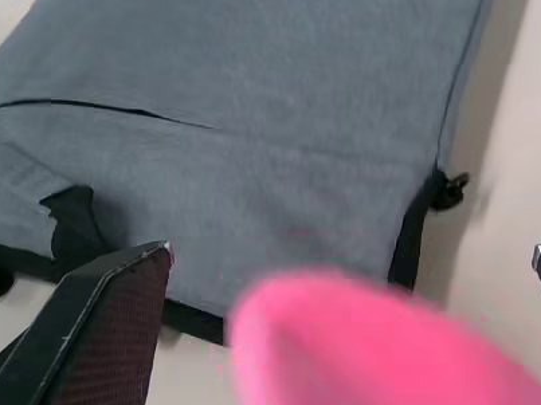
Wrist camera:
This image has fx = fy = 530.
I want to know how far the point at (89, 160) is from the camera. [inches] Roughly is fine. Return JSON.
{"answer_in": 10}
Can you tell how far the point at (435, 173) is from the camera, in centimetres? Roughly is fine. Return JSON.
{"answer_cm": 19}
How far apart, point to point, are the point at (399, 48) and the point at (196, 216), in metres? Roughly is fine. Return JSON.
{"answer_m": 0.11}
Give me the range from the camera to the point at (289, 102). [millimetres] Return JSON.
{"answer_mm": 227}
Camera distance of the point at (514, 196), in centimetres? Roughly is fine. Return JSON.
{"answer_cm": 18}
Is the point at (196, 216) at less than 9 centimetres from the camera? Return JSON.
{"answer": false}
